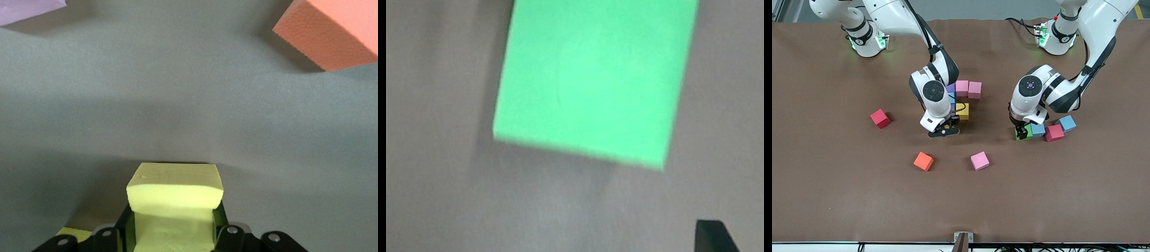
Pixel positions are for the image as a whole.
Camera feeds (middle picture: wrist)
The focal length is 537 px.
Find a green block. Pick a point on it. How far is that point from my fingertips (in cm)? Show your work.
Where the fingertips would meet: at (537, 250), depth ≈ 16.4 cm
Green block: at (595, 73), depth ≈ 18.1 cm
Ahead = object depth − fingertip depth = 18.1 − 16.4 = 1.7 cm
Right of the fingertips ≈ 1.8 cm
Down from the fingertips ≈ -5.4 cm
Straight-line distance = √(ahead² + right² + down²) = √(1.7² + 1.8² + (-5.4)²) = 5.9 cm
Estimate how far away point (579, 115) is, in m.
0.182
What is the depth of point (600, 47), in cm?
18.0
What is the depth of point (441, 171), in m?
0.244
